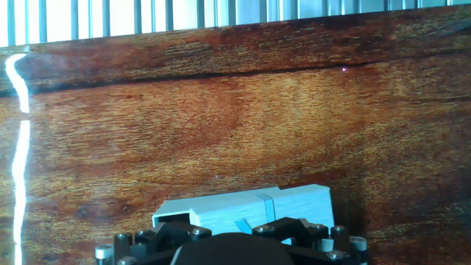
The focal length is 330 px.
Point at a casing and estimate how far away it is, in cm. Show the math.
Location: (253, 207)
Endpoints: (151, 218), (331, 204)
Size in pixels = √((331 − 151)² + (218 − 204)²) = 181 px
Actual size ≈ 19.1 cm
Distance from the camera = focal length × actual size / size in pixels = 330 × 19.1 / 181 = 34.8 cm
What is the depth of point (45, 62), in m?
0.419
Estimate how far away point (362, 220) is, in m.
0.427
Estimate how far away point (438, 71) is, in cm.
42.9
